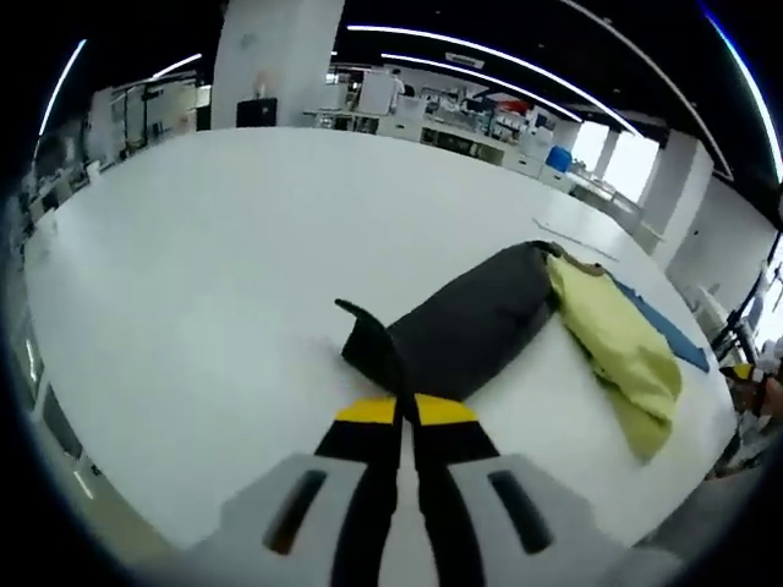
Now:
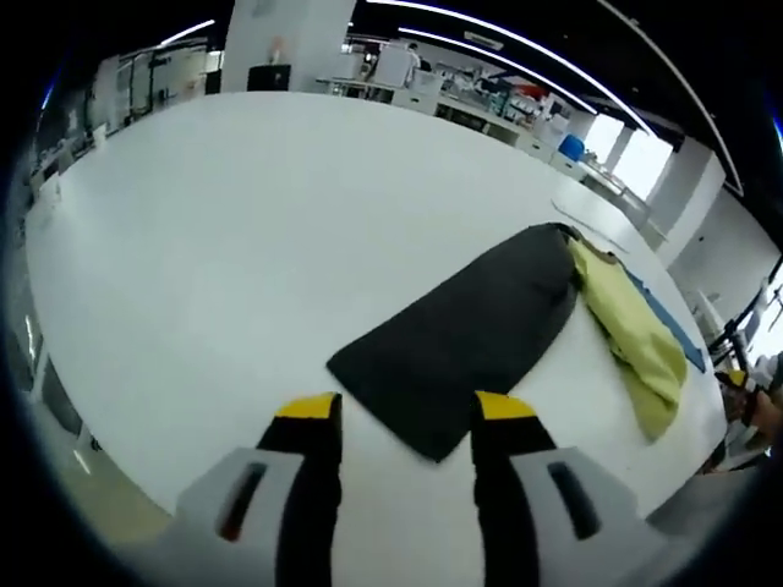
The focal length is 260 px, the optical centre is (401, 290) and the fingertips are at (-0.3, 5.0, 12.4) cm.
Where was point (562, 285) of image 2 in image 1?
[535, 308]
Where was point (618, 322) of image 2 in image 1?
[600, 341]
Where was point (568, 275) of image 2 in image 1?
[544, 295]
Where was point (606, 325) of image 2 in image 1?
[587, 346]
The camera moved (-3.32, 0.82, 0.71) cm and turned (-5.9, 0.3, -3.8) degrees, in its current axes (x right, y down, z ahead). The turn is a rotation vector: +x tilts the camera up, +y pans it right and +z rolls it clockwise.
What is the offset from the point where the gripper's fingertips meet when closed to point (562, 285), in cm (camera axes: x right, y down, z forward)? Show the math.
Match in image 1: (535, 308)
Lens distortion: too large to triangulate
Estimated depth ≈ 25.3 cm
Right of the camera ≈ 18.1 cm
Down from the camera ≈ -0.5 cm
Offset = (right, down, depth) − fingertips = (18.1, -0.5, 25.3) − (-0.3, 5.0, 12.4) = (18.4, -5.5, 12.9) cm
Between the fingers? no
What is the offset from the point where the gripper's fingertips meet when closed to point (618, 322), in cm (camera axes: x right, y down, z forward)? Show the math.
Match in image 1: (600, 341)
Lens distortion: too large to triangulate
Estimated depth ≈ 21.6 cm
Right of the camera ≈ 24.5 cm
Down from the camera ≈ 3.6 cm
Offset = (right, down, depth) − fingertips = (24.5, 3.6, 21.6) − (-0.3, 5.0, 12.4) = (24.8, -1.4, 9.2) cm
Between the fingers? no
